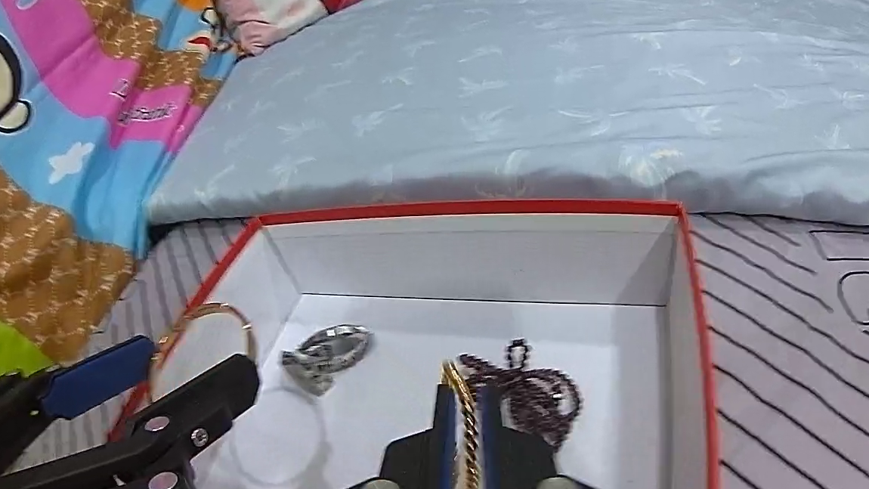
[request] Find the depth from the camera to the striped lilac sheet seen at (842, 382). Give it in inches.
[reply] Somewhere near 6.6 in.
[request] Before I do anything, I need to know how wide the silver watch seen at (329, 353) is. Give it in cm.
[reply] 2.6 cm wide.
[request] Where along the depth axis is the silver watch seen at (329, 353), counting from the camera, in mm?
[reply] Approximately 238 mm.
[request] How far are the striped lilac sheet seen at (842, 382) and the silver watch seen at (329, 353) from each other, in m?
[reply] It's about 0.263 m.
